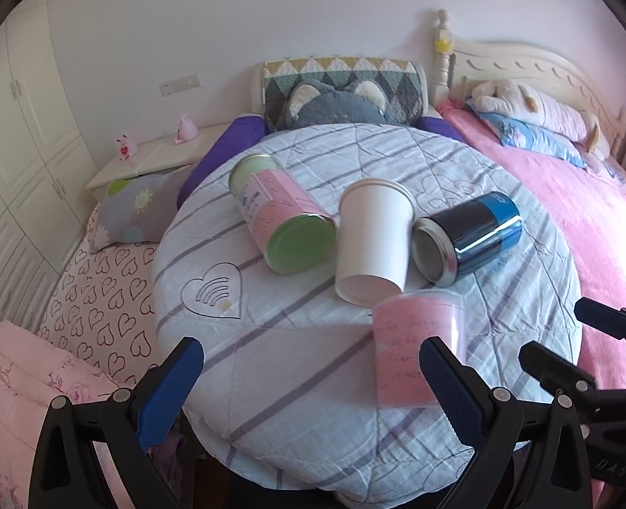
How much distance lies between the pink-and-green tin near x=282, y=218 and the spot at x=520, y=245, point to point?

about 275 mm

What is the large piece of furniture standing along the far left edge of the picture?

A white wardrobe

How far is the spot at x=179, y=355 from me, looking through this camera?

about 87 mm

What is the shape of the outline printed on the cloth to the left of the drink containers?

The printed outline is shaped like a heart.

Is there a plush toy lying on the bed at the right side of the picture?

Yes, there is.

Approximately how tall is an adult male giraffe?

An adult male giraffe is typically about five to six metres tall.

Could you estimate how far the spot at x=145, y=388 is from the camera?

about 65 mm

